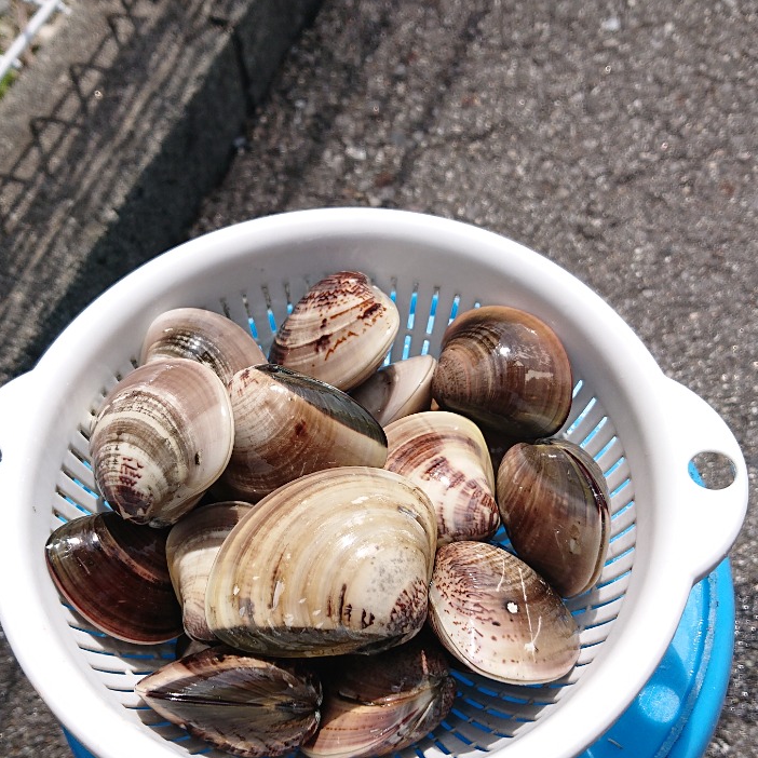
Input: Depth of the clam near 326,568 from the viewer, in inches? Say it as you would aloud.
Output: twenty-three inches
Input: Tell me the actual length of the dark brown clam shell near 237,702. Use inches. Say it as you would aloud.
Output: three inches
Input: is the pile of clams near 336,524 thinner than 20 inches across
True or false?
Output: true
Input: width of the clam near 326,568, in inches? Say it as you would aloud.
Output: four inches
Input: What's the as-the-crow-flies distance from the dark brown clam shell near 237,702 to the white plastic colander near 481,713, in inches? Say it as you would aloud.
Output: four inches
